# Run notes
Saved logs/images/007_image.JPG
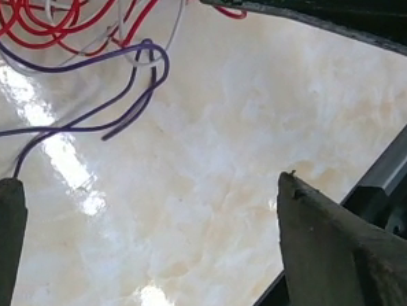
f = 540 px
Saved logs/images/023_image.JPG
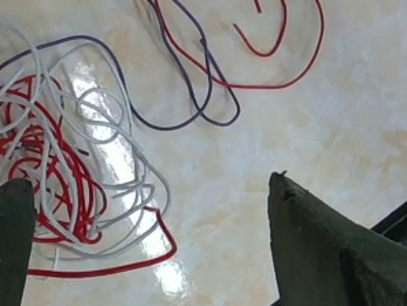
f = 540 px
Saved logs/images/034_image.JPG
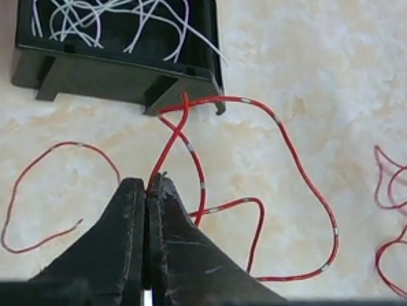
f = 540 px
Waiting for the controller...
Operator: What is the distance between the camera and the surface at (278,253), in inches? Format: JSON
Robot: {"estimate_in": 18.3}
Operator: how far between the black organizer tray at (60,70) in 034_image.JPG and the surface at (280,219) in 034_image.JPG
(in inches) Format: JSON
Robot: {"estimate_in": 9.0}
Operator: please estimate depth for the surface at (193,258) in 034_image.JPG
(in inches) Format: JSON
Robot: {"estimate_in": 3.6}
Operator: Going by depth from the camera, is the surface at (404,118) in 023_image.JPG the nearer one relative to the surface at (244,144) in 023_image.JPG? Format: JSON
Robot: {"estimate": false}
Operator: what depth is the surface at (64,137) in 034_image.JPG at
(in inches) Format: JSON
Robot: {"estimate_in": 16.0}
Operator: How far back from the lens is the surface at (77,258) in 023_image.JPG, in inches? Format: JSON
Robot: {"estimate_in": 10.6}
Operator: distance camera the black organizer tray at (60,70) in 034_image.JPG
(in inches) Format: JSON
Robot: {"estimate_in": 14.2}
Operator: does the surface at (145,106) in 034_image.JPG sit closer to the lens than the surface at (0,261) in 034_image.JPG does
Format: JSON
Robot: {"estimate": false}
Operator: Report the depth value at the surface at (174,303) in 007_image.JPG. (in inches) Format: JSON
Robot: {"estimate_in": 11.0}
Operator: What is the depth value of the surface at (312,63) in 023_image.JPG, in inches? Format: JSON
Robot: {"estimate_in": 14.0}
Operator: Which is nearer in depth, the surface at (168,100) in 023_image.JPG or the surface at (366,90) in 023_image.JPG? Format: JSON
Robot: {"estimate": "surface at (168,100) in 023_image.JPG"}
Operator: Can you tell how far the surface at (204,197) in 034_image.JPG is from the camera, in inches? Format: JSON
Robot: {"estimate_in": 17.6}
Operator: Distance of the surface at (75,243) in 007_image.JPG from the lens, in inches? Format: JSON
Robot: {"estimate_in": 9.4}
